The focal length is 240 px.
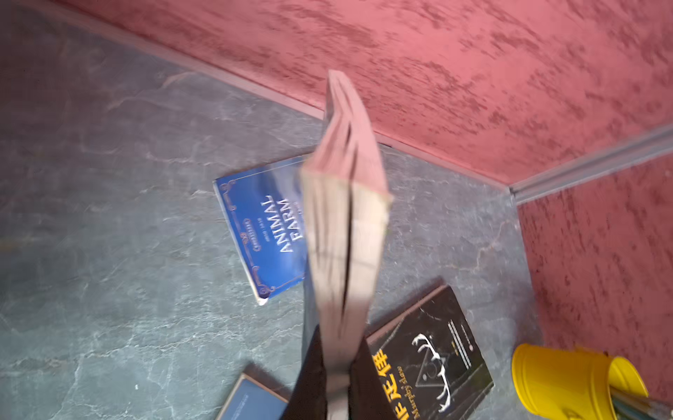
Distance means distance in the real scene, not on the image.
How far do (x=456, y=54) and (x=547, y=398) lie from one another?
1.503ft

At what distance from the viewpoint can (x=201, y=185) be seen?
0.951ft

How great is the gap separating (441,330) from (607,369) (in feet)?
0.65

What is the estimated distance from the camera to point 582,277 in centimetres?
43.4

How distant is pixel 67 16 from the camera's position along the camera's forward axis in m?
0.29

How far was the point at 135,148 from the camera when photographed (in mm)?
274

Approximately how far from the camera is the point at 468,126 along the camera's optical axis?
0.41m

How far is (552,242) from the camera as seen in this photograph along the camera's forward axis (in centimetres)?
48.9

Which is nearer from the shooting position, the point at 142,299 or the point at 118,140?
the point at 142,299

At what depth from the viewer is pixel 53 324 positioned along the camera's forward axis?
0.673ft

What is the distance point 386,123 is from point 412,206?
14.8 centimetres

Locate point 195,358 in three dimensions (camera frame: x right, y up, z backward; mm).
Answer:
(-138, -142, -236)

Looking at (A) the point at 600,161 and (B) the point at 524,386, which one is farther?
(A) the point at 600,161

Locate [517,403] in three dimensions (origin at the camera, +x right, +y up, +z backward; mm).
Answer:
(290, -289, -369)

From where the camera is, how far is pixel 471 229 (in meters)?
0.45

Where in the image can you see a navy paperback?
[346, 225]

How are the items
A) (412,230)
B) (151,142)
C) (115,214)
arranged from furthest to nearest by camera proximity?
(412,230) → (151,142) → (115,214)

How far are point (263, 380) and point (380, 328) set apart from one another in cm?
15.6

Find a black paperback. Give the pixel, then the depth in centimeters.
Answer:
(433, 349), 32.7 centimeters
